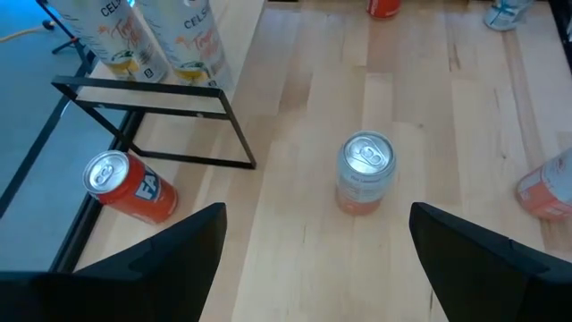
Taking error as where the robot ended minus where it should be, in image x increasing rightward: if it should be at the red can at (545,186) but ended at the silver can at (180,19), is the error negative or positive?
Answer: Negative.
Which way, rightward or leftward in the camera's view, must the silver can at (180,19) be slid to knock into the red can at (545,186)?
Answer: Rightward.
